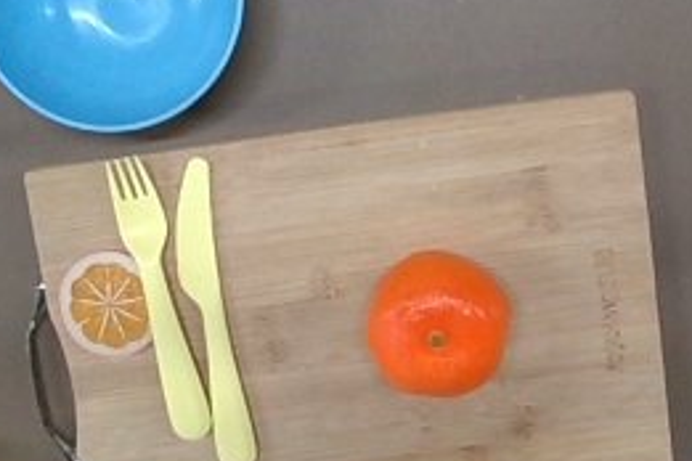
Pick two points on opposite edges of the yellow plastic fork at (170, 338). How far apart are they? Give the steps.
Physical span ≈ 15.7 cm
Opposite edges: (126, 159), (196, 439)
Span in pixels = √((196 - 126)² + (439 - 159)²) = 289 px
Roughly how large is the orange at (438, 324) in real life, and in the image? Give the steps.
Physical span ≈ 7.0 cm
Opposite edges: (423, 393), (454, 256)
Span in pixels = √((454 - 423)² + (393 - 256)²) = 140 px
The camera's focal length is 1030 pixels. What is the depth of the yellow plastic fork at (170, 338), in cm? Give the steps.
Distance from the camera = focal length × physical span / span in pixels = 1030 × 15.7 / 289 = 56.0 cm
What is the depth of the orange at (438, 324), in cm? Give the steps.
Distance from the camera = focal length × physical span / span in pixels = 1030 × 7.0 / 140 = 51.5 cm
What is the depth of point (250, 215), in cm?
55.0
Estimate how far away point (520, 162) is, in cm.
54.7
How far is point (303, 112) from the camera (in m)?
0.556
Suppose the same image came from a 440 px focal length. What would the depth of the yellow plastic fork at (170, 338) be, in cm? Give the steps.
Distance from the camera = focal length × physical span / span in pixels = 440 × 15.7 / 289 = 23.9 cm
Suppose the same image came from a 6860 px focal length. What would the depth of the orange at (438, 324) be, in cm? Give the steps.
Distance from the camera = focal length × physical span / span in pixels = 6860 × 7.0 / 140 = 343.0 cm
